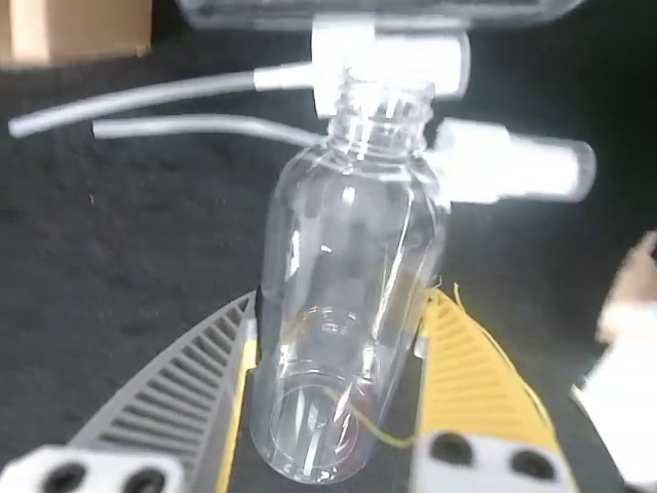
Distance of point 188,42 from camera < 7 centimetres?
Answer:
No.
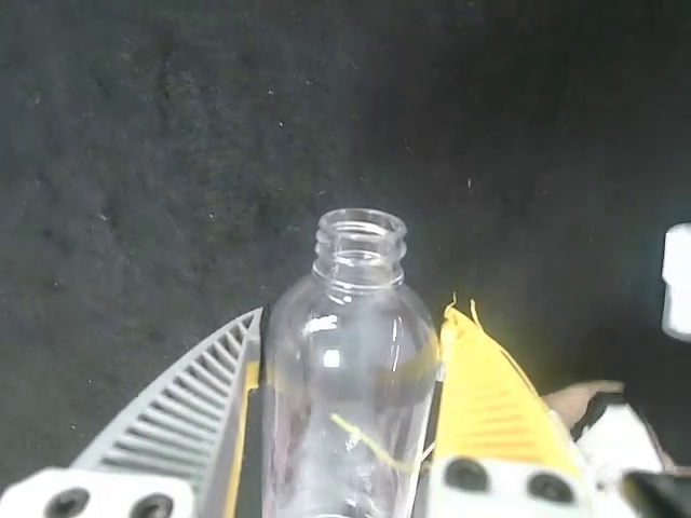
Distance of the held bottle located at 351,378 from camera < 5 centimetres?
Answer:
No.
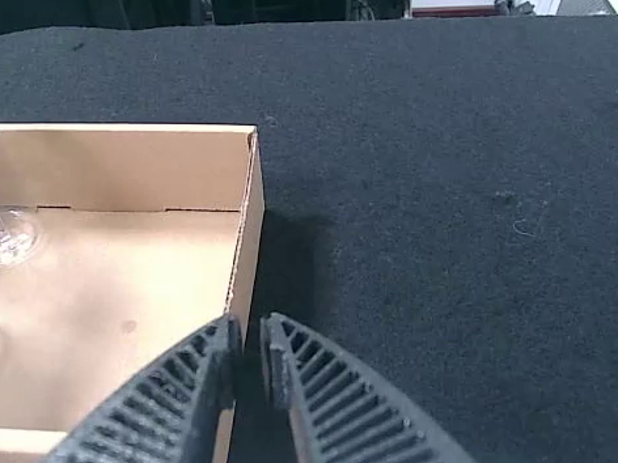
Distance of point 516,21 from camera < 20 centimetres?
Answer:
No.
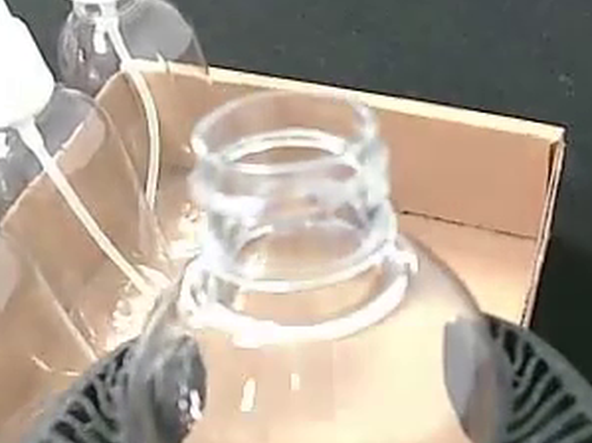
Distance of point 511,113 from camera < 19 centimetres?
Answer:
No.
